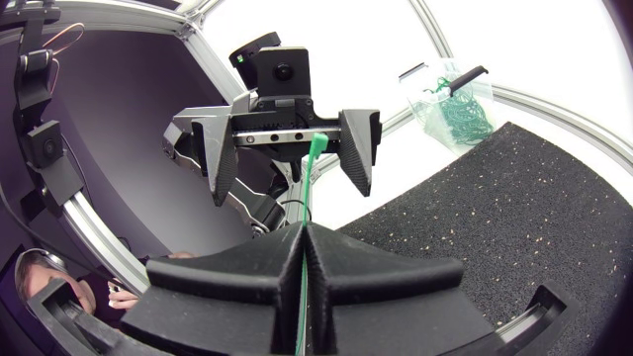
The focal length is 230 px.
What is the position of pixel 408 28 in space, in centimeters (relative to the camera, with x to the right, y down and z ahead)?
(36.4, -49.7, 63.4)

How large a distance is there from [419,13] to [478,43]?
23.7 centimetres

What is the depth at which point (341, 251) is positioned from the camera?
0.061 metres

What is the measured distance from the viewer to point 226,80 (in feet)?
2.306

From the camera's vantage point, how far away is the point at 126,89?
53.66 inches

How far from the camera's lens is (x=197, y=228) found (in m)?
1.501

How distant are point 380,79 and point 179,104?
205.5cm

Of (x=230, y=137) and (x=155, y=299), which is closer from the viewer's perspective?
(x=155, y=299)

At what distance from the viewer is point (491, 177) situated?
12.63 inches

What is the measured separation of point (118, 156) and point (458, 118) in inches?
69.37

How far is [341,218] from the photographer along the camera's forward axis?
55.6 centimetres

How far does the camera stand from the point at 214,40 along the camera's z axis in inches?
26.55

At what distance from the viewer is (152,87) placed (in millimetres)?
1685

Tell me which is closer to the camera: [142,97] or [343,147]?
[343,147]

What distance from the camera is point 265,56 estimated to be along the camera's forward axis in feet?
0.565

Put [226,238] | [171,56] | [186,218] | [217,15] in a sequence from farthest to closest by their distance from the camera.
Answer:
[171,56], [226,238], [186,218], [217,15]

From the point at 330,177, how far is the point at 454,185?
0.449m

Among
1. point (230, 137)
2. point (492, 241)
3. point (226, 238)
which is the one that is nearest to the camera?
point (230, 137)

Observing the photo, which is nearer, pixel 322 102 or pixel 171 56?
pixel 322 102

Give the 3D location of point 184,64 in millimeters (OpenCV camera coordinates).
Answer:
(-1555, -1293, 2331)

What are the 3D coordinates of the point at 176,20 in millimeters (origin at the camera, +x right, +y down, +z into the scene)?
(-424, -476, 522)

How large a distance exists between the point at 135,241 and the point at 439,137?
68.64 inches

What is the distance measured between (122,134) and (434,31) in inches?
75.24
